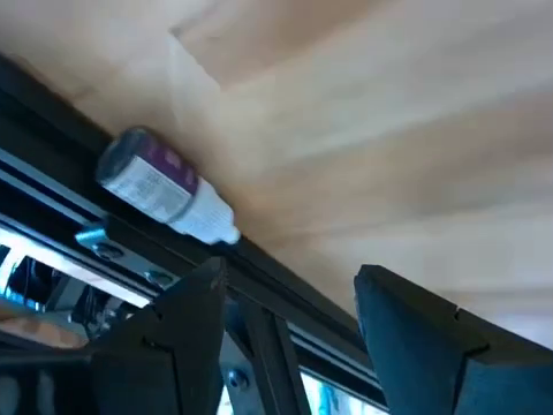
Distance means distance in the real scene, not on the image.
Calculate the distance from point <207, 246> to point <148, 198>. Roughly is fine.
4 cm

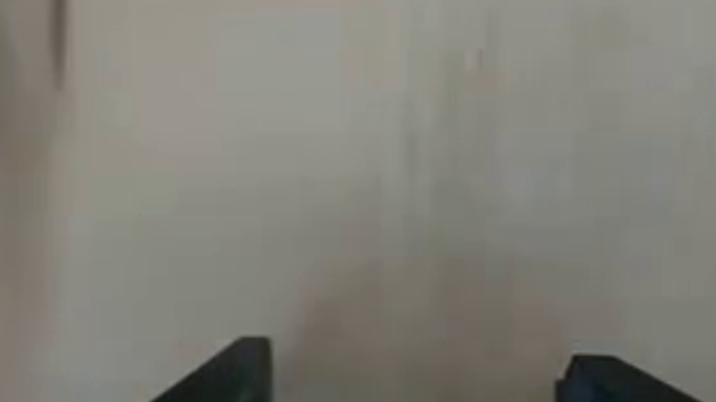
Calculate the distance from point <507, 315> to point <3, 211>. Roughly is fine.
7 cm

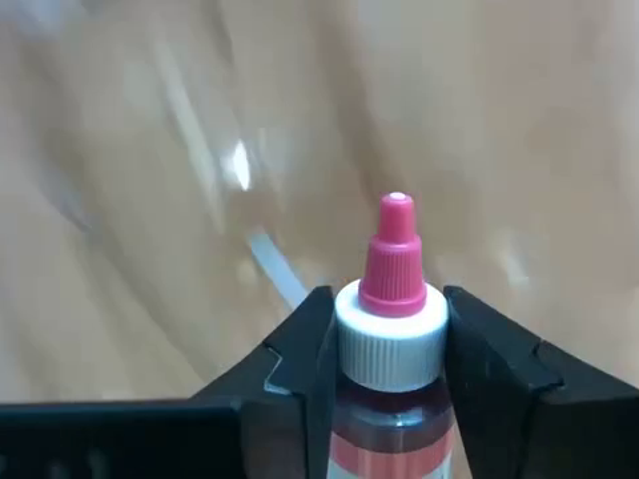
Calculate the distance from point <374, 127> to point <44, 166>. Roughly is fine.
14 cm

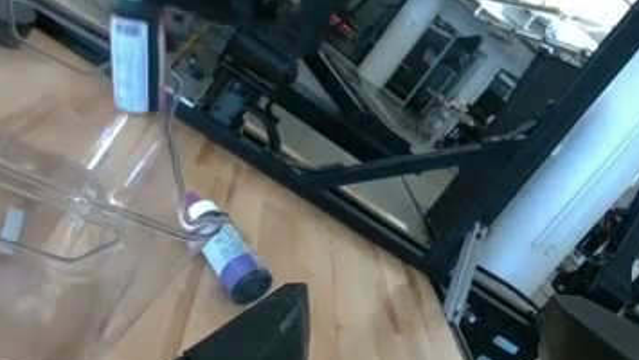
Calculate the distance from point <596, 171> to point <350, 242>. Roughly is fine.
343 cm

